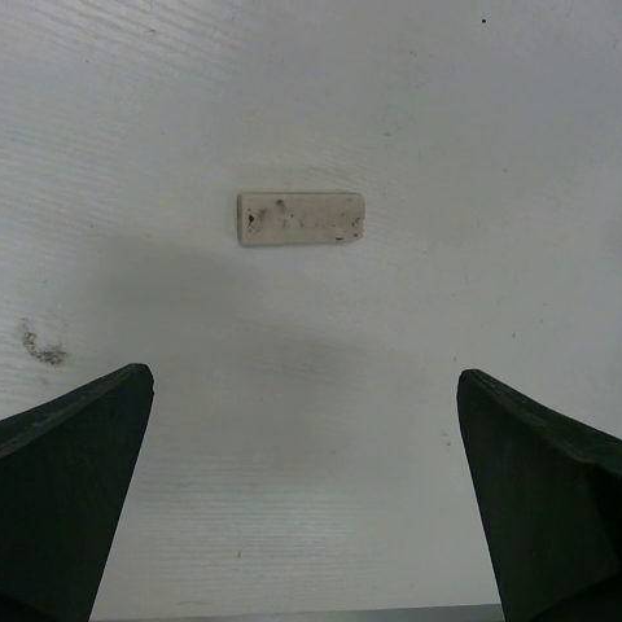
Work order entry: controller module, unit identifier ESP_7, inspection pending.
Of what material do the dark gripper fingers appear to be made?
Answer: Possibly dark plastic or rubber
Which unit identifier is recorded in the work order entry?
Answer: ESP_7
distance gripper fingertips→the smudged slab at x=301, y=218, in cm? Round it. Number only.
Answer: 8
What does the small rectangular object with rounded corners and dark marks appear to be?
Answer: It appears to be a used off-white eraser, or a similar small block.
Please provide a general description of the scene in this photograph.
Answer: The photograph looks down on a pale, lightly marked surface with a small off-white rectangular block, which bears dark smudges, lying on it. Two dark gripper fingers extend into view from the lower left and lower right. A patch of dark specks is visible on the surface towards the left.
